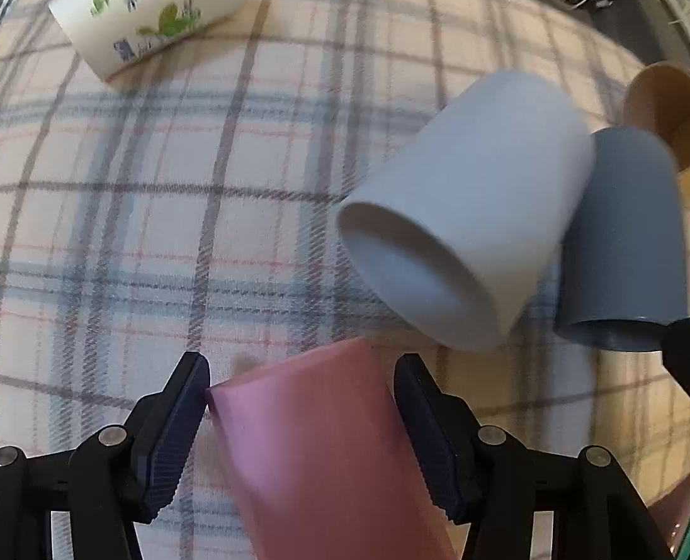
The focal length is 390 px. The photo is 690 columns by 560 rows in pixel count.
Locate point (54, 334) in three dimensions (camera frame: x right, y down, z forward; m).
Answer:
(-0.122, 0.025, 0.130)

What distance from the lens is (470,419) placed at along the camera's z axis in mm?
85

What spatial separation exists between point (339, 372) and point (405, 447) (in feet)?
0.101

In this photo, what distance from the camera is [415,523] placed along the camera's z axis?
9.4cm

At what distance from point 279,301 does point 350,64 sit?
0.424 ft

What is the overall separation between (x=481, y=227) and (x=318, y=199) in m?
0.084

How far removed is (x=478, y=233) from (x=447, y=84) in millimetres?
138

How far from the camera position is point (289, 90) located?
0.172 meters

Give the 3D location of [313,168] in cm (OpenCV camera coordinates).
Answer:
(-1.4, -5.0, 16.7)

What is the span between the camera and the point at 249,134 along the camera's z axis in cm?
16.4

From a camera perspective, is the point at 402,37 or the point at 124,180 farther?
the point at 402,37

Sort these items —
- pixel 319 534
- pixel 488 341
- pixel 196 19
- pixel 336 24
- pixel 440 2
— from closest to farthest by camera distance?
pixel 319 534 → pixel 488 341 → pixel 196 19 → pixel 336 24 → pixel 440 2

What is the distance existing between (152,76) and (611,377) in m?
0.304

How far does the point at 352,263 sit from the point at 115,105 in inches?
5.46

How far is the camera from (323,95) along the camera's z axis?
175mm

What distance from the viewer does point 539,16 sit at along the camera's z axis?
233 millimetres

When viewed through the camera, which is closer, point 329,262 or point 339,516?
point 339,516

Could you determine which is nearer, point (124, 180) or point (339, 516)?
point (339, 516)

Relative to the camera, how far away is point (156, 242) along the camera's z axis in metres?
0.147

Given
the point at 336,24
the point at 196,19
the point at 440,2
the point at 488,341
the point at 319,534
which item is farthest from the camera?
the point at 440,2

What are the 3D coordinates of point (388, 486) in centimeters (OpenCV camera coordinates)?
(1.3, 5.7, 9.6)

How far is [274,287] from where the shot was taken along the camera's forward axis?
155mm

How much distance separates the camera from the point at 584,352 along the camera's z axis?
0.184m
